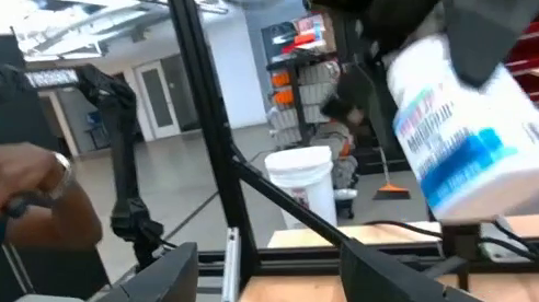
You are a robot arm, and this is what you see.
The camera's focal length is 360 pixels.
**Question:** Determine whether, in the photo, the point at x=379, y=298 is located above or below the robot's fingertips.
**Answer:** Below

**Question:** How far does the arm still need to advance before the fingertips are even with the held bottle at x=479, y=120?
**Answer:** 4.8 centimeters

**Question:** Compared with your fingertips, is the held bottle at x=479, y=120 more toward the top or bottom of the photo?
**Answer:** Top

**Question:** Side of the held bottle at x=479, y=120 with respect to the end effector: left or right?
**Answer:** Right

